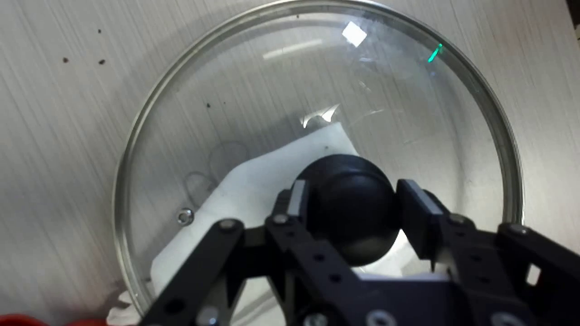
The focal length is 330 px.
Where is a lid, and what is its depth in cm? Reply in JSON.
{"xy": [309, 64], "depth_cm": 22.8}
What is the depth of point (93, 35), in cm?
21.3
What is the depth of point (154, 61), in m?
0.22
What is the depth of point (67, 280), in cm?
22.4
